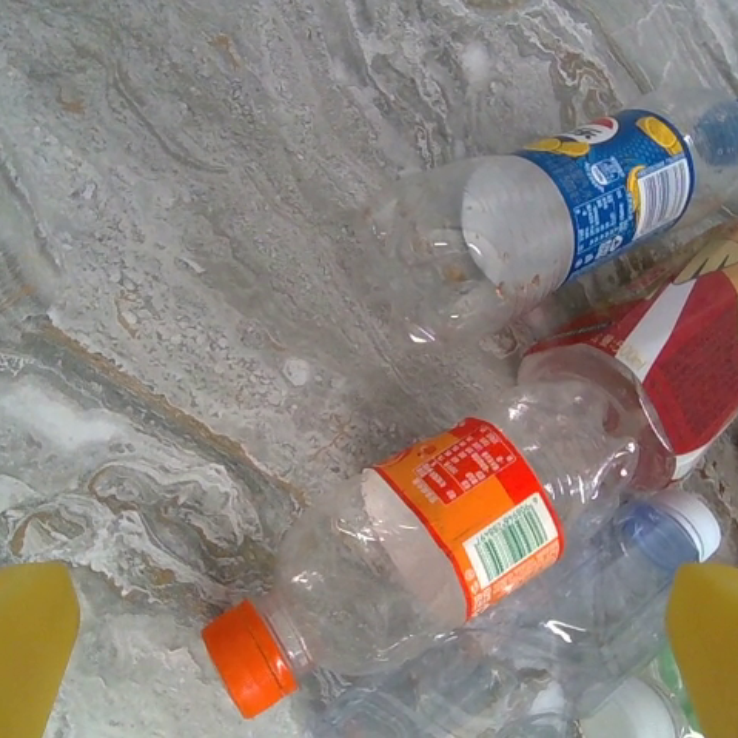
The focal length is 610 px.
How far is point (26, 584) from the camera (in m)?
0.082
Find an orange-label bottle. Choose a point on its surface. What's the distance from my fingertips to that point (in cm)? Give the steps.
Where the fingertips would meet: pixel (370, 598), depth ≈ 9.3 cm
Orange-label bottle: pixel (479, 499), depth ≈ 18.9 cm
Ahead = object depth - fingertip depth = 18.9 - 9.3 = 9.6 cm
Right of the fingertips ≈ 3.6 cm
Down from the fingertips ≈ 0.5 cm
Total distance = sqrt(ahead^2 + right^2 + down^2) = sqrt(9.6^2 + 3.6^2 + 0.5^2) = 10.3 cm
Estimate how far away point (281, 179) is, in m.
0.233
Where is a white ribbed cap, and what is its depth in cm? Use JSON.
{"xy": [681, 504], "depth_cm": 24.7}
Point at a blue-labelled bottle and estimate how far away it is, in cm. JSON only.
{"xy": [475, 238], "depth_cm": 19.3}
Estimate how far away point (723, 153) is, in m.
0.250
